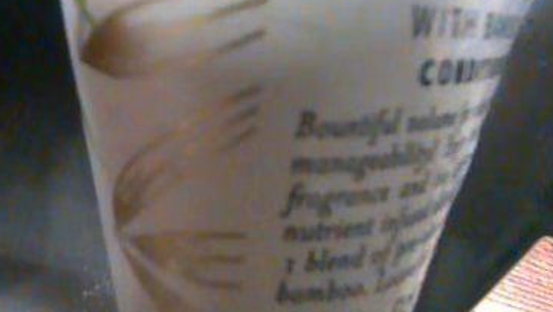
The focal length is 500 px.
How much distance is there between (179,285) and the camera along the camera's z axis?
0.059 metres

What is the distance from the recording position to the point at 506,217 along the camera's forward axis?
17.2 cm

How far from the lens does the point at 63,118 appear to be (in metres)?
0.117

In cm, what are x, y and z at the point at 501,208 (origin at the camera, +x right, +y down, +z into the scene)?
(7.4, 1.7, 16.9)

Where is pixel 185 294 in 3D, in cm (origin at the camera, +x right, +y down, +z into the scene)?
(-1.1, 1.6, 5.9)

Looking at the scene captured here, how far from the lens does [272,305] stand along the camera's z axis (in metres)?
0.059

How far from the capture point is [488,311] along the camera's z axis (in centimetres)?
19.9

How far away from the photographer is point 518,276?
0.626 ft

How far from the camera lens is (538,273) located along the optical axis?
192mm

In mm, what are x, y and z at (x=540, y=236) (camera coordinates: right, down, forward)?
(92, 28, 181)

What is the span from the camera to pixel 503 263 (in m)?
0.185

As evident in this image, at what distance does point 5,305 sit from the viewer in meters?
0.143
